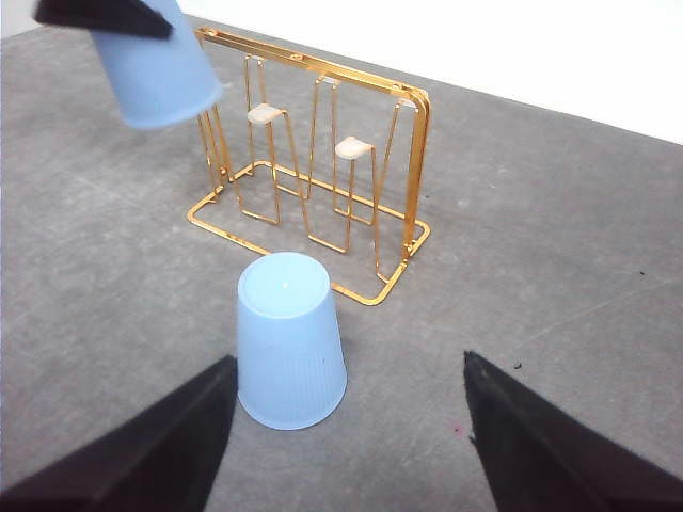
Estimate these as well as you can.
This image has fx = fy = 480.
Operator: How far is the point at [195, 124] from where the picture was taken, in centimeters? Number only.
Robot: 63.3
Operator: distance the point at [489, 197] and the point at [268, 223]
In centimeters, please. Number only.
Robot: 24.3
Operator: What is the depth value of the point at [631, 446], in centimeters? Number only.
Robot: 33.6
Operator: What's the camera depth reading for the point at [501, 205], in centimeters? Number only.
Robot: 52.5
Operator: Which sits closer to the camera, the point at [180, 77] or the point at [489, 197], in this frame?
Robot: point at [180, 77]
